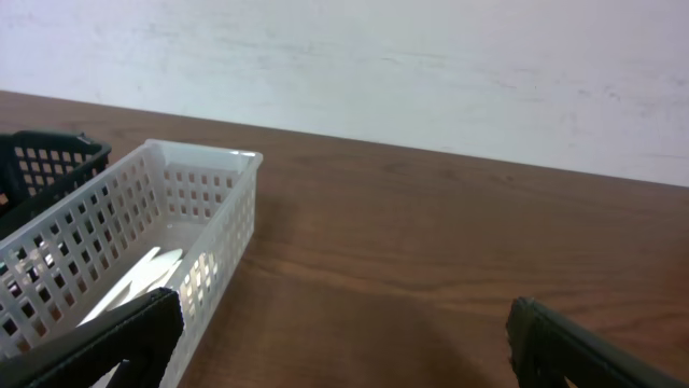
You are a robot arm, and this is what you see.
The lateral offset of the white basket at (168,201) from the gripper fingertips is 7.3 inches to the left.
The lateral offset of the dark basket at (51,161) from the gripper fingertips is 11.5 inches to the left.
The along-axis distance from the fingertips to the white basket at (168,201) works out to 10.3 inches.
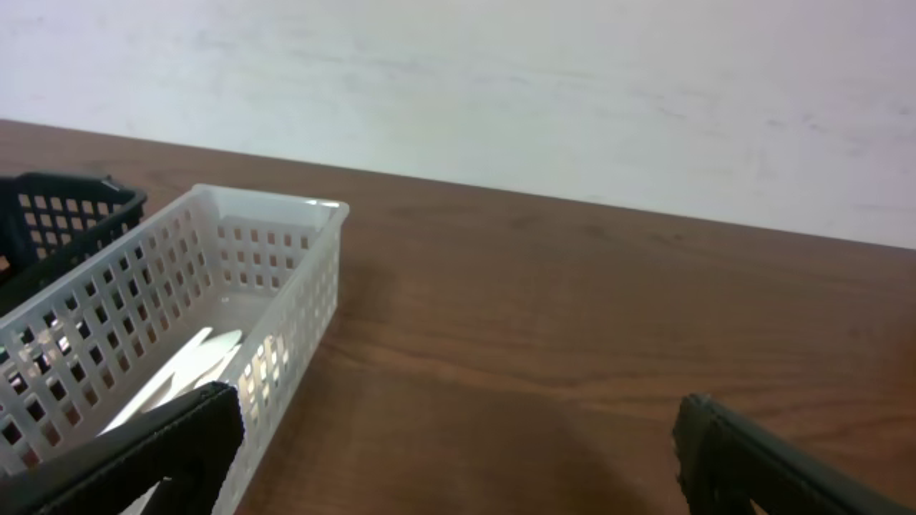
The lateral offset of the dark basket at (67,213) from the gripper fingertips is 11.5 inches to the left.
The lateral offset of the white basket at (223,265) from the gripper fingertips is 7.3 inches to the left.
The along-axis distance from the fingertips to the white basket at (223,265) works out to 10.3 inches.
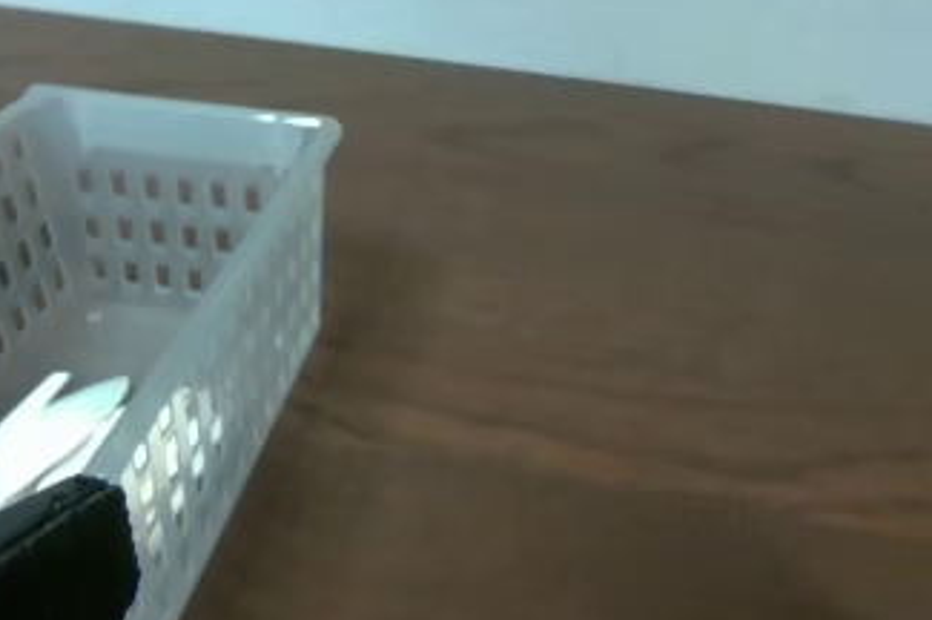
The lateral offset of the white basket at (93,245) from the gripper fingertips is 7.4 inches to the left.
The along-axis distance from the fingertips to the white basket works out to 10.2 inches.
